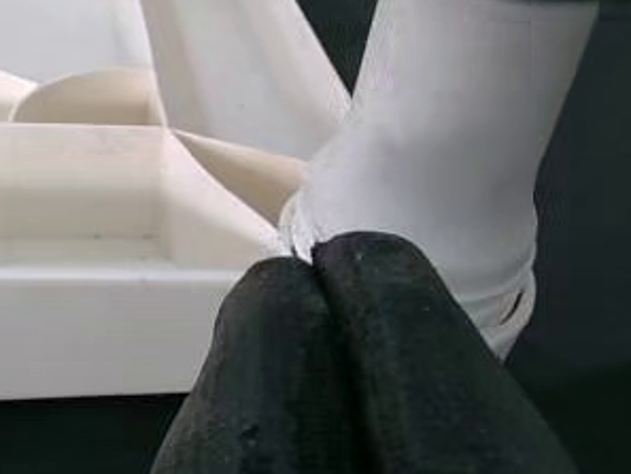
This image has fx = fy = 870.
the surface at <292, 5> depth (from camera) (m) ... 0.272
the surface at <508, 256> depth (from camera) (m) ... 0.165
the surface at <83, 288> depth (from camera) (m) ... 0.152
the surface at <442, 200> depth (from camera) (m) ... 0.155
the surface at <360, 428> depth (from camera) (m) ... 0.067
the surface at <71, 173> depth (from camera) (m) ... 0.188
